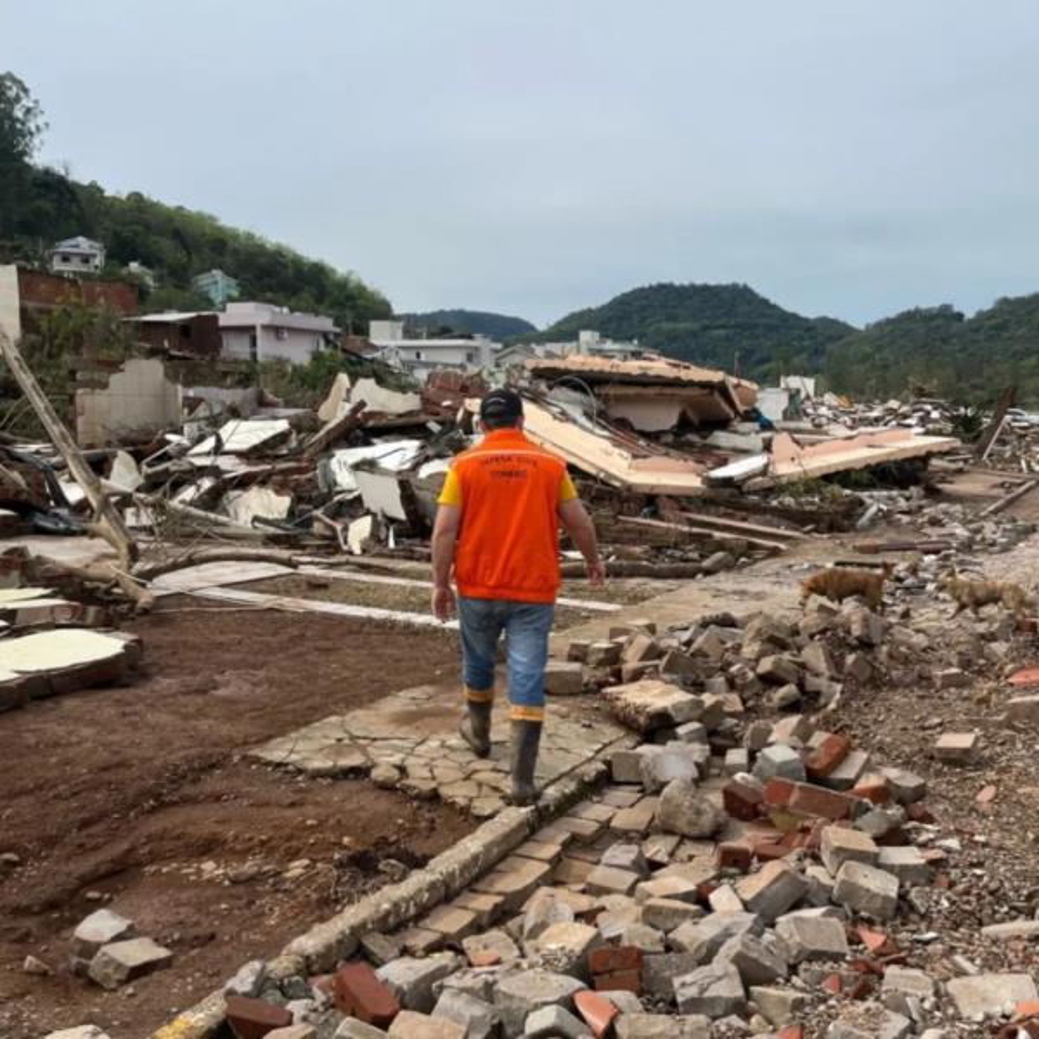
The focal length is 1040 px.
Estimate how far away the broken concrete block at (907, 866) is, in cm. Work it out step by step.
Endpoints: (878, 866), (929, 866)
True size ~ 17.7 cm
Size in the image = 929 - 878 = 51 px
Depth = focal length * true size / size in the image = 1040 * 17.7 / 51 = 360.9 cm
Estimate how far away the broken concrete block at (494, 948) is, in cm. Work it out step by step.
Endpoints: (466, 957), (515, 942)
True size ~ 16.0 cm
Size in the image = sqrt((515 - 466)**2 + (957 - 942)**2) = 51 px
Depth = focal length * true size / size in the image = 1040 * 16.0 / 51 = 326.3 cm
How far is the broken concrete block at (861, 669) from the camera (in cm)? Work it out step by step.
Endpoints: (859, 651), (859, 684)
True size ~ 19.2 cm
Size in the image = 684 - 651 = 33 px
Depth = focal length * true size / size in the image = 1040 * 19.2 / 33 = 605.1 cm
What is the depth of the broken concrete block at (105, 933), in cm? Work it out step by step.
Endpoints: (73, 949), (131, 919)
True size ~ 20.4 cm
Size in the image = sqrt((131 - 73)**2 + (949 - 919)**2) = 65 px
Depth = focal length * true size / size in the image = 1040 * 20.4 / 65 = 326.4 cm
